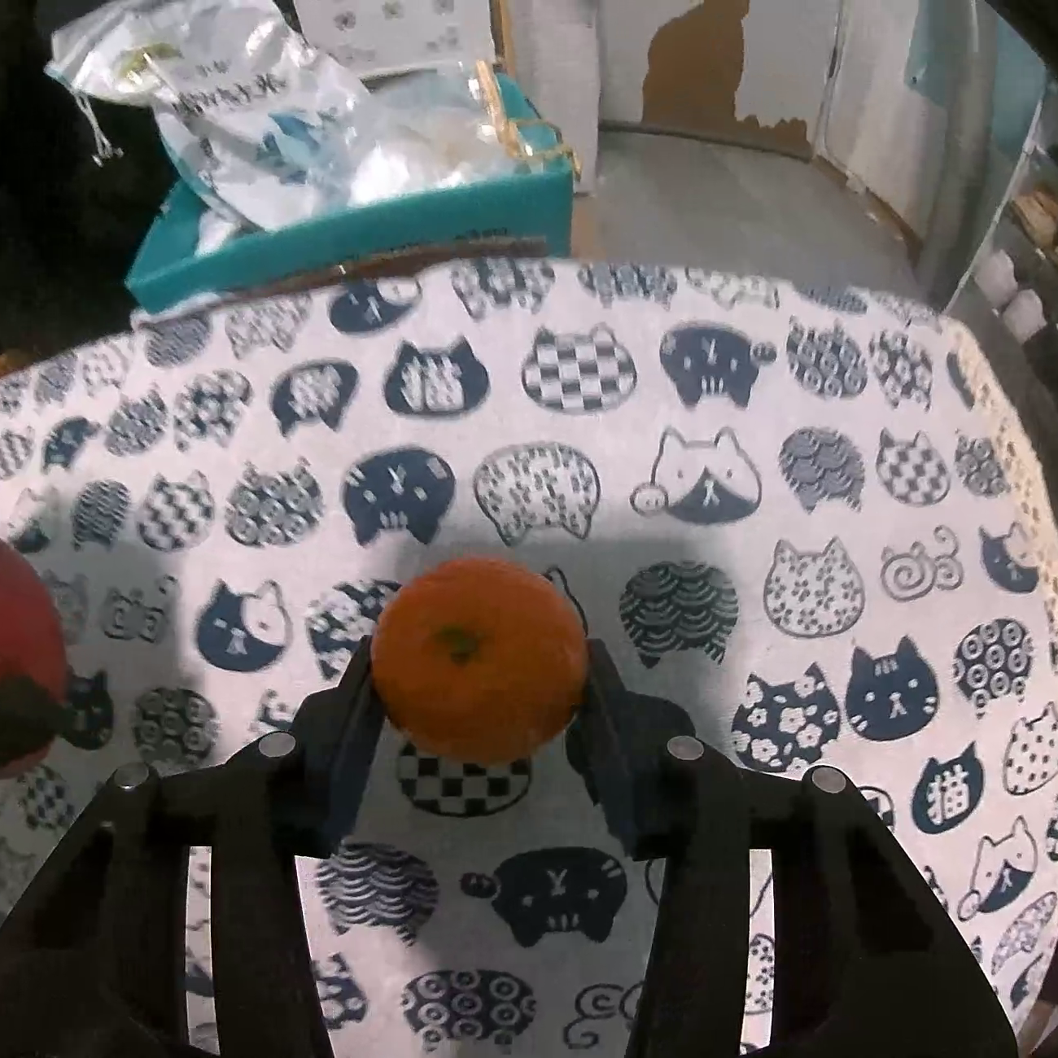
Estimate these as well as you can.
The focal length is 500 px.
[request] The small orange mandarin at (477, 652) width? (Unit: cm) Answer in JSON.
[reply] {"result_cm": 4.3}
[request] Now determine: the small orange mandarin at (477, 652) or the cloth at (789, 497), which is farther from the camera? Answer in JSON.
[reply] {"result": "cloth"}
